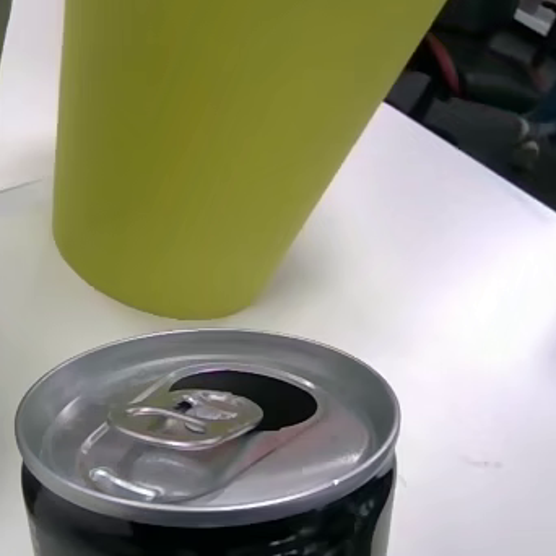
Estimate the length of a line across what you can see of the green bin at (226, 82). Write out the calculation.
Physical size: about 16.9 cm
Edge pixels: (62, 68), (391, 88)
Apparent size = sqrt((391 - 62)^2 + (88 - 68)^2) = 330 px
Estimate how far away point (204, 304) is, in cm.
39.8
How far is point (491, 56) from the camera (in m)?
2.437
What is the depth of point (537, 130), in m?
3.082
